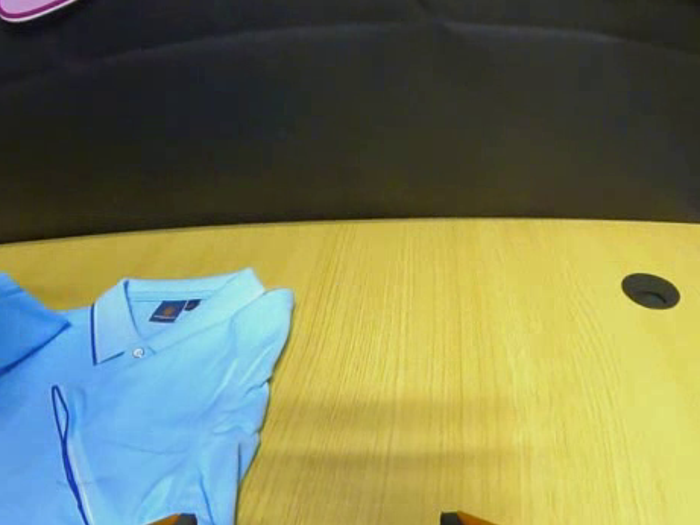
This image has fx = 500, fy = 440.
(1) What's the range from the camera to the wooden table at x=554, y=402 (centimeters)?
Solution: About 27.2 cm.
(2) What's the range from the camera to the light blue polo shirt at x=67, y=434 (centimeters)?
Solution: About 28.7 cm.
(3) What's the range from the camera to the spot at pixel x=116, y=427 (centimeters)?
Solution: About 29.2 cm.
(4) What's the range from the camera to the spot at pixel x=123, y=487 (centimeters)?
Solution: About 24.2 cm.
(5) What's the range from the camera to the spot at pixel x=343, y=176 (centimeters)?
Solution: About 47.2 cm.
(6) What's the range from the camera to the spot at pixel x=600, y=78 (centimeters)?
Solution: About 35.8 cm.
